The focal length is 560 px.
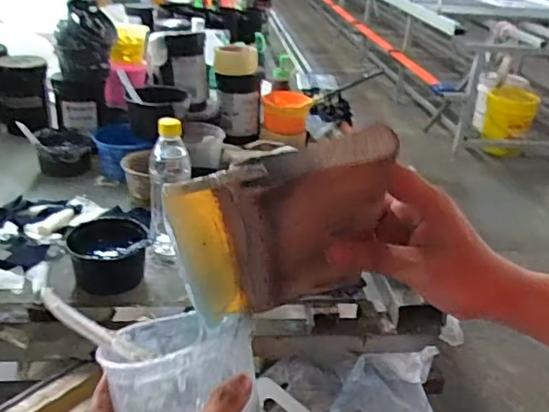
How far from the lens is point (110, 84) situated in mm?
1225

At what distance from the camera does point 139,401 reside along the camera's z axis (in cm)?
34.9

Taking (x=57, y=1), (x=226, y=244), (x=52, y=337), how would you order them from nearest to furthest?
(x=226, y=244) → (x=52, y=337) → (x=57, y=1)

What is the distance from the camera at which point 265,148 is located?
1.24 metres

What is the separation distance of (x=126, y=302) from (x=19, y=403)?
7.12 inches

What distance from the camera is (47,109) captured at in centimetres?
119.7

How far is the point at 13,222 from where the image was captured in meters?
0.89

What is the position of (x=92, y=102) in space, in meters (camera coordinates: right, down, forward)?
(-0.355, -0.202, 1.098)

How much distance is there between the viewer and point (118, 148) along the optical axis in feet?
3.38

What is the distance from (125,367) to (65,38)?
842mm

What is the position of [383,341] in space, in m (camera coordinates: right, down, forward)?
(0.159, 0.199, 0.825)

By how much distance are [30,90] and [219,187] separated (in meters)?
1.05

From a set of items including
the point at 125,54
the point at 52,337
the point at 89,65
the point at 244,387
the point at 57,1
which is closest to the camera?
the point at 244,387

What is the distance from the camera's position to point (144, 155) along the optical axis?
3.283 ft

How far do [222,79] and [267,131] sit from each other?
15.2cm

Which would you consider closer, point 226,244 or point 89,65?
point 226,244

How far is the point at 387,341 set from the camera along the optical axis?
2.704ft

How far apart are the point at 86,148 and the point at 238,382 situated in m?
0.80

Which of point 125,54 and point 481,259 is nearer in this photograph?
point 481,259

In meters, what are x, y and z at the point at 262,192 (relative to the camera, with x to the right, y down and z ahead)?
(-0.006, -0.007, 0.281)

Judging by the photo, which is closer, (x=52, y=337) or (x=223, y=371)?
(x=223, y=371)

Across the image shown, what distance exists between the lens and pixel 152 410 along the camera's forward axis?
349 millimetres

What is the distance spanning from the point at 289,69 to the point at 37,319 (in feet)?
3.23
